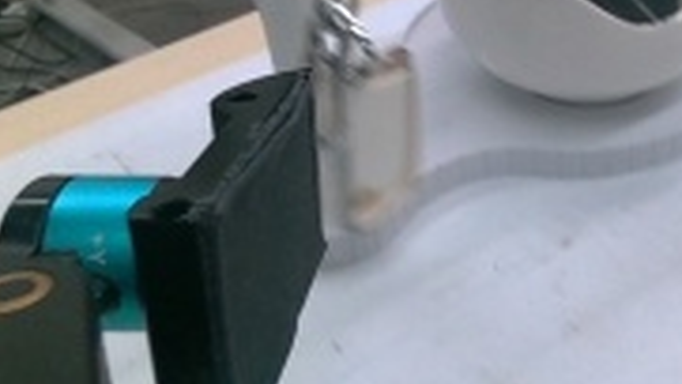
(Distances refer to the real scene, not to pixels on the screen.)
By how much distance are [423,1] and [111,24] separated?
1.374m

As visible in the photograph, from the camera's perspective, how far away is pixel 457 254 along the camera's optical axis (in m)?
0.314

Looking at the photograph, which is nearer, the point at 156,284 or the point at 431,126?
the point at 156,284

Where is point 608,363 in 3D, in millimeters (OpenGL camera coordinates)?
(89, -57, -267)

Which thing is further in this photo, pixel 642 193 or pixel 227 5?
pixel 227 5

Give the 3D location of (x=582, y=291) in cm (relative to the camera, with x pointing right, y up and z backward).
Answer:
(8.7, -3.6, -29.0)

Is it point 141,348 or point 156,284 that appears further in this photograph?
point 141,348

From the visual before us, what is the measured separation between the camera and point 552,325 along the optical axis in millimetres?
282

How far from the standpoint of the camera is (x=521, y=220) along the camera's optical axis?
32.1 cm

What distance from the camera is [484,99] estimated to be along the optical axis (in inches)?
14.26

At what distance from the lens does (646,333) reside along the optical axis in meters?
0.272

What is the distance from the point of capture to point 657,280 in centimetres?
28.8

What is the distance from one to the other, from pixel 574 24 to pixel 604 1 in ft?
0.048

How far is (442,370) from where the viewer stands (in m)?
0.277

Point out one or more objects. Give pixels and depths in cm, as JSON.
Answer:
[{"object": "holder", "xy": [589, 47], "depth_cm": 29.9}]

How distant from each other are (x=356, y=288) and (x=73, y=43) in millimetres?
1628

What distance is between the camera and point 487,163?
1.111ft

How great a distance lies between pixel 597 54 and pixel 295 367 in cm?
15.8
